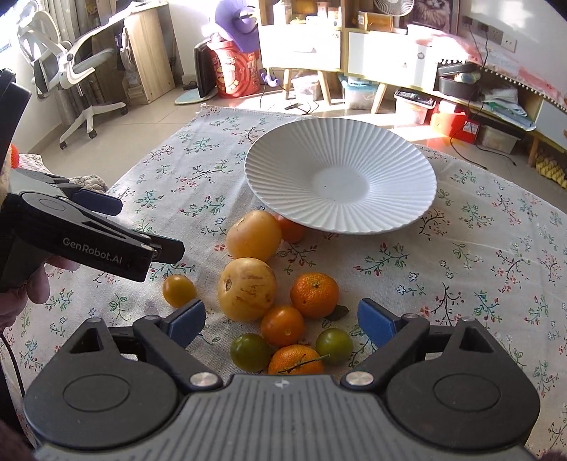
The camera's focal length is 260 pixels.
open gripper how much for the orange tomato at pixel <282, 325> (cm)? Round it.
3 centimeters.
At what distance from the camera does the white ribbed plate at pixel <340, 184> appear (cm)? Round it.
30 centimeters.
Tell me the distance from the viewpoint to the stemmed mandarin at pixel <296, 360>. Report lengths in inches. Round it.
6 inches.
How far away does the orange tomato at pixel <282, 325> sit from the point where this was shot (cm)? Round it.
18 centimeters.
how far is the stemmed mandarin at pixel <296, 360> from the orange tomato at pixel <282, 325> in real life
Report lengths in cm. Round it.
3 centimeters.
